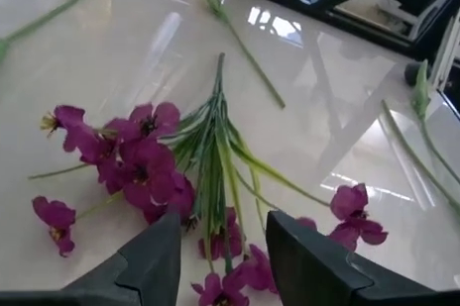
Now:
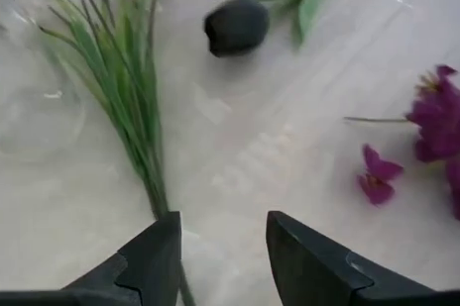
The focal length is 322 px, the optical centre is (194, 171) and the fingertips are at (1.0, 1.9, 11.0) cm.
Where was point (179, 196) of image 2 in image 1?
out of view
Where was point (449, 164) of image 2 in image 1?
[124, 191]
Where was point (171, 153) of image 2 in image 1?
out of view
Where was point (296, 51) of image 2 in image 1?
out of view
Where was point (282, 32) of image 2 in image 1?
out of view
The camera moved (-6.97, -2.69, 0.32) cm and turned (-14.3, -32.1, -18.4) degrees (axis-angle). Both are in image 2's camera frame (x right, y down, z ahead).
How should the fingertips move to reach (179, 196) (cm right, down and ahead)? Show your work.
In image 1: out of view, so can't triangulate
Depth ≈ 18.1 cm
Right of the camera = (x - centre x) · depth / focal length = (179 - 194) · 18.1 / 322 = -0.8 cm
Down from the camera = (y - centre y) · depth / focal length = (196 - 171) · 18.1 / 322 = 1.4 cm
From the fingertips = (right, down, depth) - fingertips = (-0.8, 1.4, 18.1) - (1.0, 1.9, 11.0) = (-1.8, -0.5, 7.1) cm
Would the fingertips close on that exact spot? no
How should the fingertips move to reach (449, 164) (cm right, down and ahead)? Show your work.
In image 1: (124, 191)
Lens distortion: small
With the camera's turn undone = (124, 191) rotated by (14.3, 32.1, 18.4) degrees = (319, 114)
Parallax in x = 319 - 449 = -130 px
Pixels from centre = 319 - 194 = 125 px
Depth = (focal length · move right - pixels from centre · move ahead) / parallax = (322 · (-6.97) - 125 · 0.32) / (-130) = (-2244.34 - 40) / (-130) = -2284.34 / (-130) = 17.6 cm
Right of the camera ≈ 14.2 cm
Down from the camera ≈ -0.4 cm
From the fingertips = (right, down, depth) - fingertips = (14.2, -0.4, 17.6) - (1.0, 1.9, 11.0) = (13.2, -2.3, 6.6) cm
Would the fingertips close on that exact spot? no
